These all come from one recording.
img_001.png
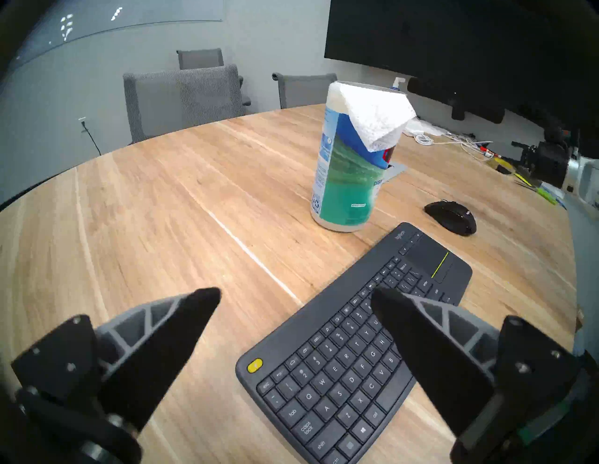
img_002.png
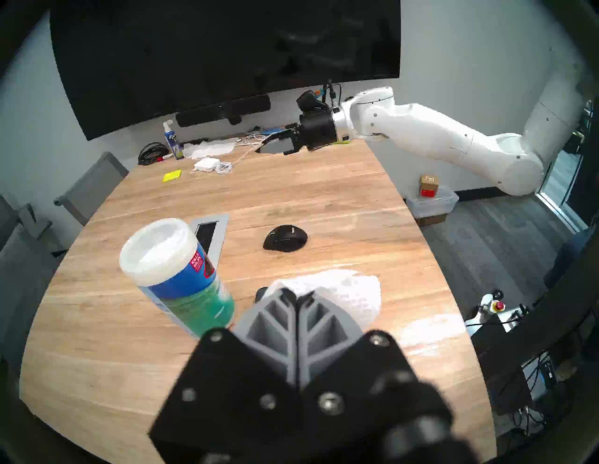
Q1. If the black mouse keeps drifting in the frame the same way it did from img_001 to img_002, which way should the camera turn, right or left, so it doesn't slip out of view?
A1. Left

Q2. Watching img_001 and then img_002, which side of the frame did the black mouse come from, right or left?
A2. Right

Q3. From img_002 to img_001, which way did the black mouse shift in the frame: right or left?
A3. Right

